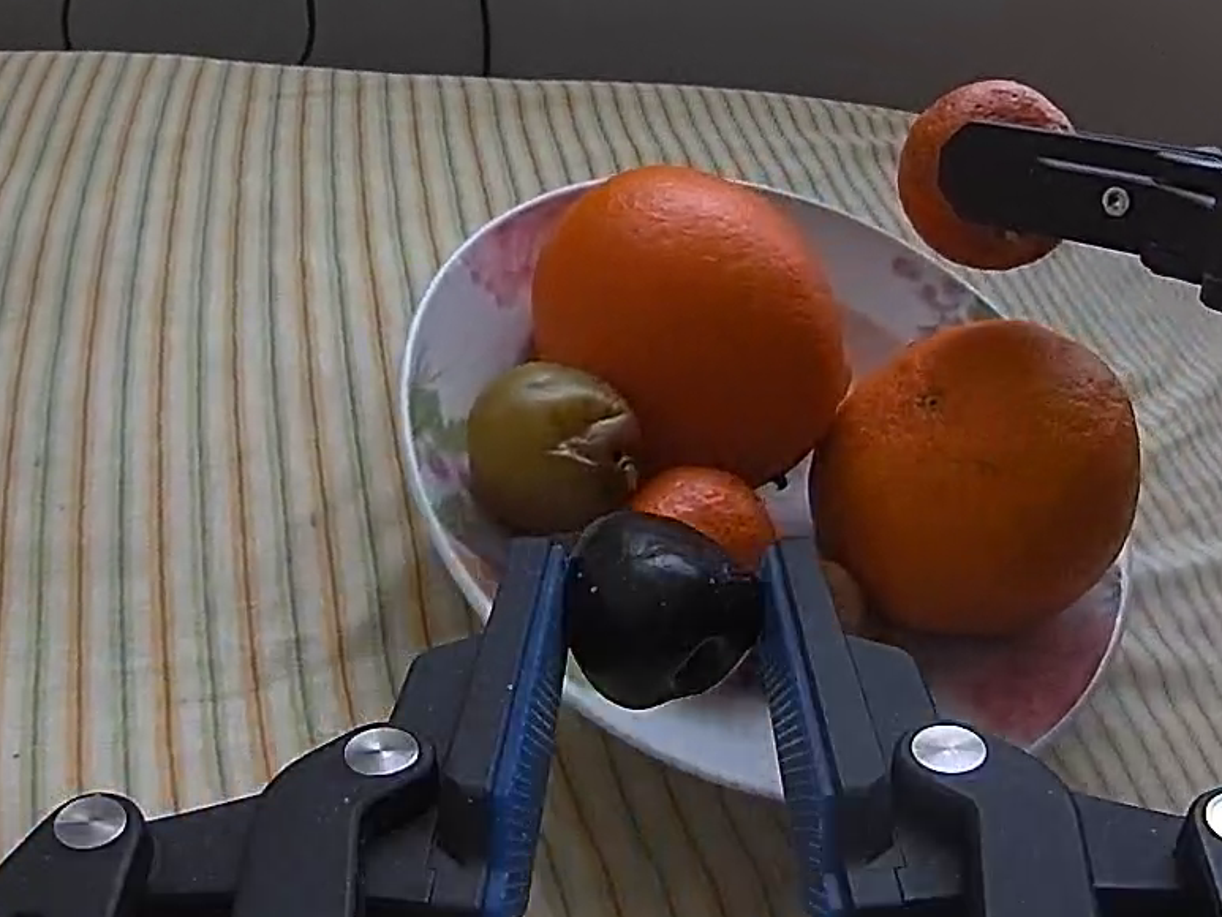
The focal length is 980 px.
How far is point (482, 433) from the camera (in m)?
0.18
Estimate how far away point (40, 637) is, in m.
0.16
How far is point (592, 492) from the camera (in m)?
0.17
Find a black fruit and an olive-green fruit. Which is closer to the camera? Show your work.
Black fruit: at (661, 611), depth ≈ 11.2 cm
Olive-green fruit: at (550, 445), depth ≈ 17.4 cm
Compare the depths: 11.2 < 17.4
Answer: black fruit
